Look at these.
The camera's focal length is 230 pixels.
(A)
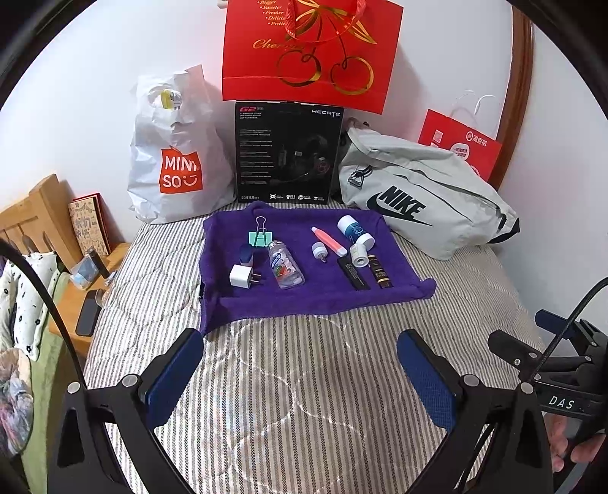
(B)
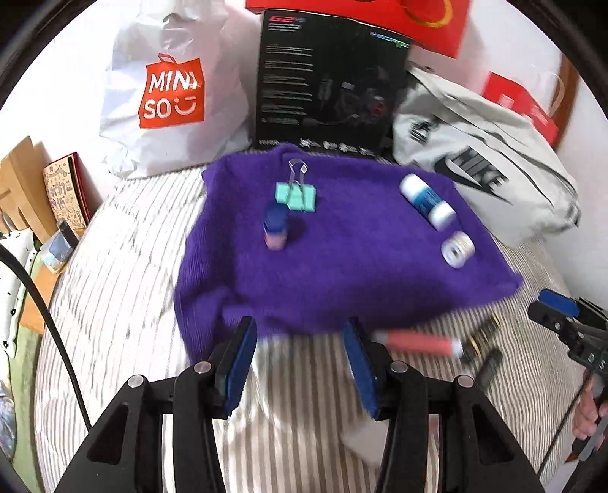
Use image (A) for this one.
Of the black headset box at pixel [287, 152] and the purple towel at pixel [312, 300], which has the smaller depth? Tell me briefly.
Looks like the purple towel.

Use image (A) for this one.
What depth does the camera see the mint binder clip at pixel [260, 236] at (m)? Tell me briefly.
0.41 metres from the camera.

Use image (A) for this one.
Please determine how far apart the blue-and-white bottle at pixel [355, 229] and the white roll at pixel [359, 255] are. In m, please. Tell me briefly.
Estimated: 0.06 metres.

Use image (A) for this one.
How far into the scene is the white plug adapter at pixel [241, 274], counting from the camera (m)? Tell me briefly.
Around 0.33 metres.

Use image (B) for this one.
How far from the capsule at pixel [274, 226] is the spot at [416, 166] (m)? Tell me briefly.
Just about 0.29 metres.

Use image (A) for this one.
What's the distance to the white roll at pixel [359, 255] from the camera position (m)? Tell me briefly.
The depth is 0.38 metres.

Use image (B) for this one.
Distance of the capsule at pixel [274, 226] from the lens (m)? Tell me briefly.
Approximately 0.19 metres.

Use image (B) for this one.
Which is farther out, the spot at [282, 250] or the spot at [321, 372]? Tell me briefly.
The spot at [282, 250], by depth.

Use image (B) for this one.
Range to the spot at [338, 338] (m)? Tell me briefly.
It's 0.18 metres away.

